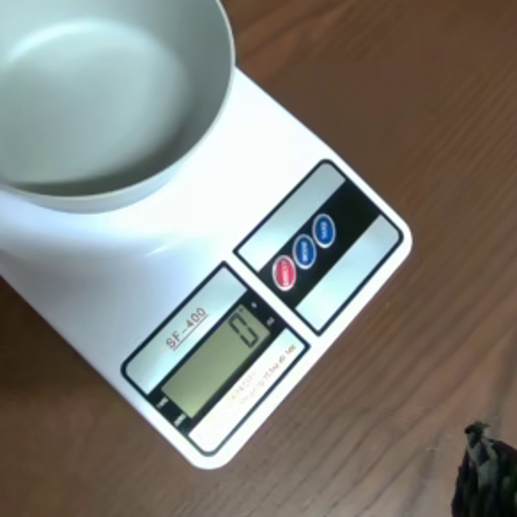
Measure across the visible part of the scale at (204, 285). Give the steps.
Actual span ≈ 15.1 cm
Edge pixels: (54, 325), (275, 101)
Span in the image = sqrt((275 - 54)^2 + (325 - 101)^2) = 315 px
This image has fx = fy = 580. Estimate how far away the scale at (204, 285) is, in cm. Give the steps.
Depth = focal length * actual span / span in the image = 580 * 15.1 / 315 = 27.8 cm
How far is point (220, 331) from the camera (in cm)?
25.5
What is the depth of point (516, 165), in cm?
31.3
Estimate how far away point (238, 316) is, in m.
0.26
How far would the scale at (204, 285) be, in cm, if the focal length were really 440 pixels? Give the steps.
Depth = focal length * actual span / span in the image = 440 * 15.1 / 315 = 21.1 cm
